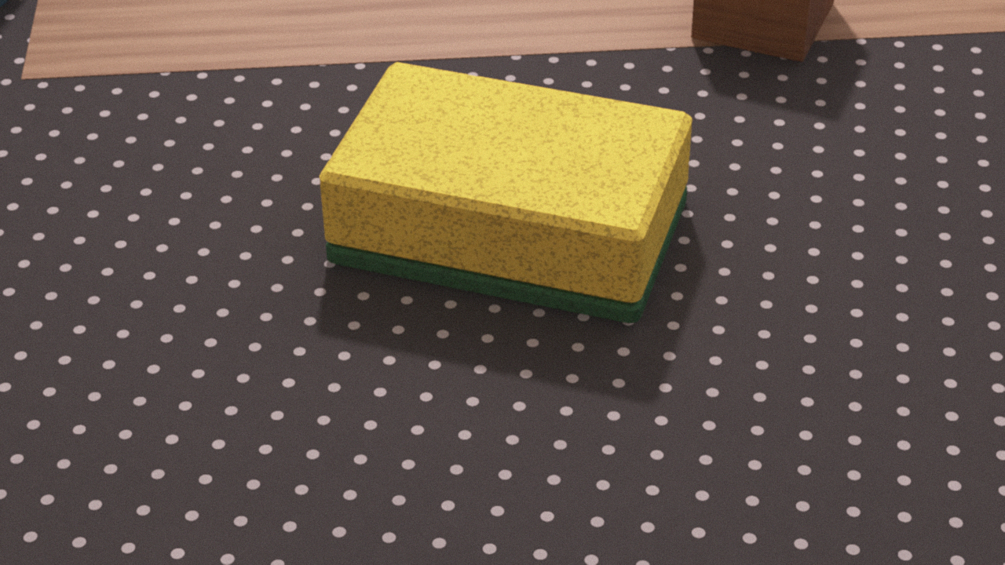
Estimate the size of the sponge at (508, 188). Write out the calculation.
Real size ≈ 9.2 cm
Opposite edges: (333, 153), (678, 222)
Size in pixels = sqrt((678 - 333)^2 + (222 - 153)^2) = 352 px
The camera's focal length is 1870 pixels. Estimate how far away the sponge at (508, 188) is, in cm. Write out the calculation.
Distance = focal length * real size / size in pixels = 1870 * 9.2 / 352 = 48.9 cm
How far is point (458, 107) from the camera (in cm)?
49.6
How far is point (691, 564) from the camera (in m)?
0.414
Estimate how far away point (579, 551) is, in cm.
41.8
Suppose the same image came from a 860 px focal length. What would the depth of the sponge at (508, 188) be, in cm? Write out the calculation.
Distance = focal length * real size / size in pixels = 860 * 9.2 / 352 = 22.5 cm
